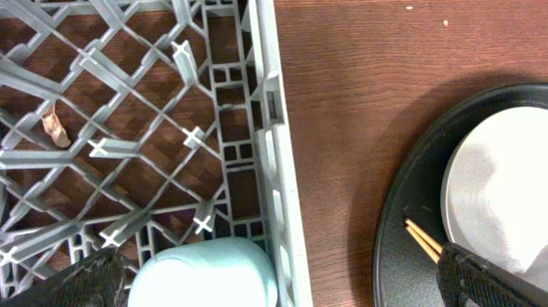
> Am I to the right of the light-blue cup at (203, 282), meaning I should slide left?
yes
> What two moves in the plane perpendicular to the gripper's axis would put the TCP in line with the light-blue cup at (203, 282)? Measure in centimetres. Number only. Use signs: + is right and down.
[-4.3, 7.0]
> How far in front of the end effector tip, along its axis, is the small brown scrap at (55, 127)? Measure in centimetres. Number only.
17.4
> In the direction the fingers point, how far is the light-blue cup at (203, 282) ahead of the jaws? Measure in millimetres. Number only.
54
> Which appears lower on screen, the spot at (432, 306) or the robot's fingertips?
the spot at (432, 306)
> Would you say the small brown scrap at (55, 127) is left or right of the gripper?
left
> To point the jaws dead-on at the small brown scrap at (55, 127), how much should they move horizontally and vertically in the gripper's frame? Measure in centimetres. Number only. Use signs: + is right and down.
[-18.7, 2.8]
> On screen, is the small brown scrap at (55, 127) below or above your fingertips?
above
